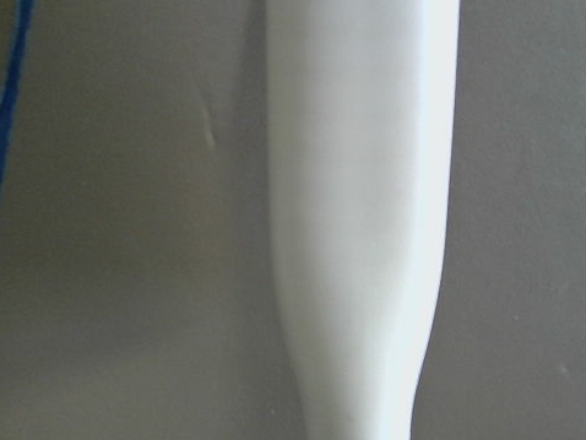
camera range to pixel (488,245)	20.5 centimeters
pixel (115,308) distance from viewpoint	21.9 centimeters
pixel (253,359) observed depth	21.7 centimeters
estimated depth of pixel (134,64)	20.7 centimeters
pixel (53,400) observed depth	22.6 centimeters
